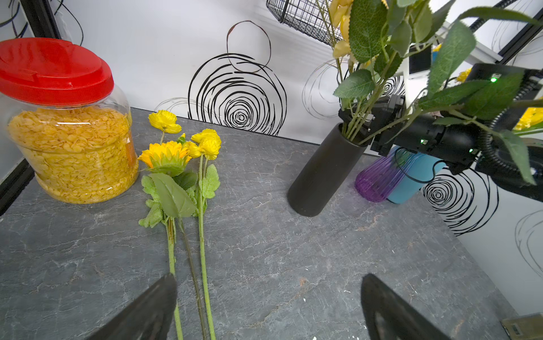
Find which of the spot at pixel [284, 291] and the spot at pixel [144, 311] lies farther from the camera.
spot at pixel [284, 291]
How far does the camera sit from the spot at pixel [249, 316] (inches)? Roughly is fine.
12
How far does the spot at pixel [450, 229] lie from the point of view of this shot (inches)? Roughly is fine.
28
Is distance camera to the spot at pixel [414, 81] smaller than 24 inches?
yes
From this vantage point, how far off is the spot at pixel [71, 122] (inches)? Roughly is fine.
9
Estimate the distance between the camera and the spot at pixel [178, 57]. Answer in inches. Roughly is fine.
19
